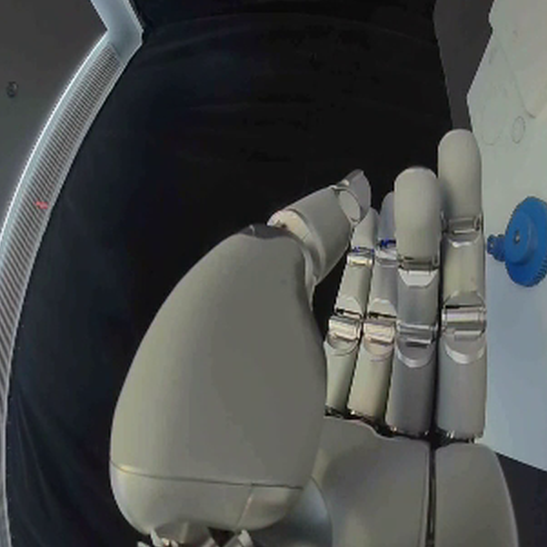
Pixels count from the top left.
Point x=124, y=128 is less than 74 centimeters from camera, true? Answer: No
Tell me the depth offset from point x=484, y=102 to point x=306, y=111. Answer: Measured from the camera, point x=306, y=111 sits behind point x=484, y=102 by 57.9 centimeters.
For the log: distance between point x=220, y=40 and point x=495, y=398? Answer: In the real scene, point x=220, y=40 and point x=495, y=398 are separated by 140.3 centimeters, point to point.
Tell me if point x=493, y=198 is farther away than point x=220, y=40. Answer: No
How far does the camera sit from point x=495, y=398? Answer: The z-distance from the camera to point x=495, y=398 is 15.8 centimeters.
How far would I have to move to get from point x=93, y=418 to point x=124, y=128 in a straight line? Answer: Straight-line distance, point x=93, y=418 to point x=124, y=128: 105.1 centimeters.
